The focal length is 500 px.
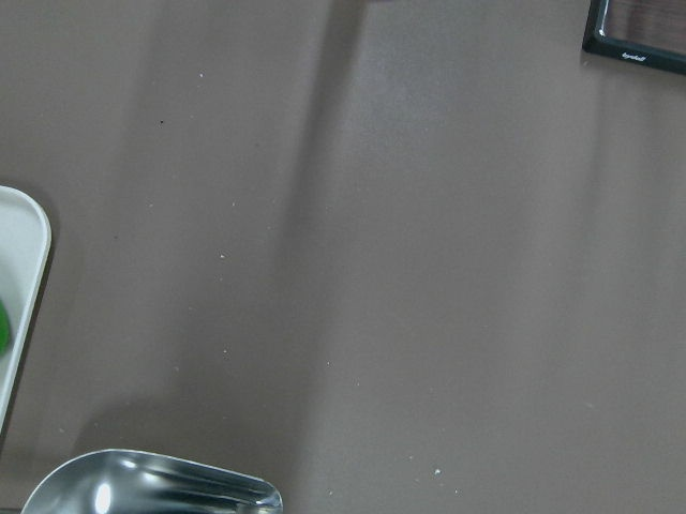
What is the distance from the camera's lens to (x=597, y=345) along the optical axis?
1.090 ft

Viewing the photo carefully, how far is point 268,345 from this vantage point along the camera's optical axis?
33.3cm

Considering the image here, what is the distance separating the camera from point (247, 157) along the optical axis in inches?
13.60

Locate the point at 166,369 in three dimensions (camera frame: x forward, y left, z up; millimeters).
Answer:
(332, 119, -77)

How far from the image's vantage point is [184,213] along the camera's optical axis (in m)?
0.34

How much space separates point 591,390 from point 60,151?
0.40m

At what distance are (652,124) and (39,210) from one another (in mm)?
427

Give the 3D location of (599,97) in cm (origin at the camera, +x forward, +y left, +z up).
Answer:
(34.9, -18.0, 11.1)

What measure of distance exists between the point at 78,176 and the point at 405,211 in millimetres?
229

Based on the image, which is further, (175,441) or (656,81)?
(656,81)

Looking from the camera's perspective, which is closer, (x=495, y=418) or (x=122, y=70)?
(x=495, y=418)

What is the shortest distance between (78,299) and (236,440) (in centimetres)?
14.4

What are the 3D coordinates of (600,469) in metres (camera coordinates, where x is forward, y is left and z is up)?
(0.325, -0.168, -0.141)

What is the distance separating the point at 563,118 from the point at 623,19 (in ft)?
0.26

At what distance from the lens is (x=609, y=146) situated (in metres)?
0.34

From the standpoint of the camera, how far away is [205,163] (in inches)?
13.59

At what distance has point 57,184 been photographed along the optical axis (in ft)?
1.13

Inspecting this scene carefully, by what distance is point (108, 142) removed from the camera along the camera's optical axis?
1.139 ft

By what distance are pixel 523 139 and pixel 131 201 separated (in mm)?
276

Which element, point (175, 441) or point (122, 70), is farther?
point (122, 70)

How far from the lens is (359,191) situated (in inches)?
13.50
